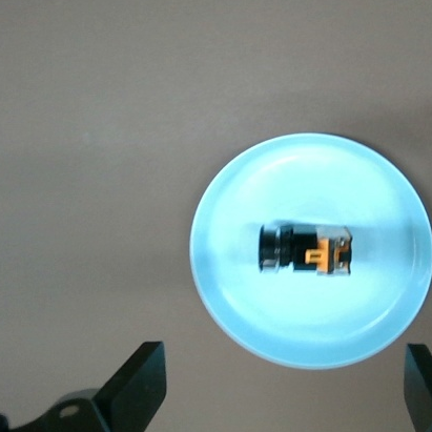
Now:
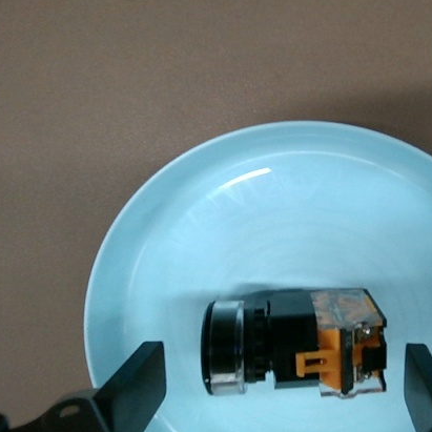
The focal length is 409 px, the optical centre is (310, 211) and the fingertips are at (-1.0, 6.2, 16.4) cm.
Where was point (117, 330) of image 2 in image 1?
[208, 240]
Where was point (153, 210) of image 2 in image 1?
[233, 176]
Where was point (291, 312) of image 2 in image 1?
[304, 232]
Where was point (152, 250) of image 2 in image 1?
[230, 198]
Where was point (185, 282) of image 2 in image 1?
[246, 216]
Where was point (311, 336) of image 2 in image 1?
[314, 242]
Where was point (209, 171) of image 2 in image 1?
[263, 156]
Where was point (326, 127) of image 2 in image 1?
[327, 138]
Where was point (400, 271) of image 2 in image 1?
[365, 217]
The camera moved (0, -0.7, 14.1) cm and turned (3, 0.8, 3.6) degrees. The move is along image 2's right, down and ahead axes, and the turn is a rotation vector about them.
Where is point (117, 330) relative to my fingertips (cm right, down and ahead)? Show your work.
Same point in image 1: (208, 240)
Lens distortion: small
Without the rotation = (208, 240) rotated by (-3, -0.8, -3.6) degrees = (204, 268)
Parallax in x = 204 − 117 = 87 px
Pixels from centre = 204 − 310 = -106 px
Depth = (focal length × move right − pixels from centre × move ahead) ÷ parallax = (409 × 0 − (-106) × 14.1) ÷ 87 = (0 − (-1494.6)) ÷ 87 = 1494.6 ÷ 87 = 17.2 cm
Right of the camera = (x − centre x) × depth ÷ focal length = (117 − 310) × 17.2 ÷ 409 = -8.1 cm
Down from the camera = (y − centre y) × depth ÷ focal length = (330 − 211) × 17.2 ÷ 409 = 5.0 cm
Offset = (right, down, depth) − fingertips = (-8.1, 5.0, 17.2) − (-1.0, 6.2, 16.4) = (-7.1, -1.2, 0.8) cm
If I closed now, would that point be between the fingertips? no
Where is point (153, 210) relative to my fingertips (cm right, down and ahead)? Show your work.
Same point in image 1: (233, 176)
Lens distortion: small
Without the rotation = (233, 176) rotated by (-3, -0.8, -3.6) degrees = (226, 202)
Parallax in x = 226 − 153 = 73 px
Pixels from centre = 226 − 310 = -84 px
Depth = (focal length × move right − pixels from centre × move ahead) ÷ parallax = (409 × 0 − (-84) × 14.1) ÷ 73 = (0 − (-1184.4)) ÷ 73 = 1184.4 ÷ 73 = 16.2 cm
Right of the camera = (x − centre x) × depth ÷ focal length = (153 − 310) × 16.2 ÷ 409 = -6.2 cm
Down from the camera = (y − centre y) × depth ÷ focal length = (210 − 211) × 16.2 ÷ 409 = 0.0 cm
Offset = (right, down, depth) − fingertips = (-6.2, 0.0, 16.2) − (-1.0, 6.2, 16.4) = (-5.2, -6.2, -0.2) cm
If I closed now, would that point be between the fingertips? no
